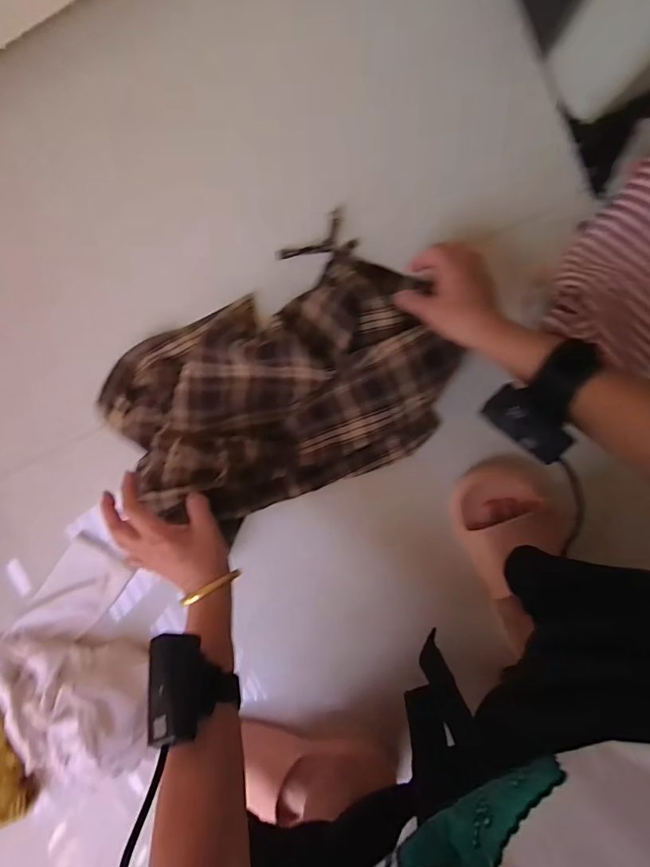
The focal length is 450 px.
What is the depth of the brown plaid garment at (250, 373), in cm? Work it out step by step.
Opposite edges: (143, 499), (414, 317)
Actual span ≈ 36.5 cm
Span in pixels = √((414 - 143)² + (499 - 317)²) = 326 px
Distance from the camera = focal length · actual span / span in pixels = 450 · 36.5 / 326 = 50.4 cm
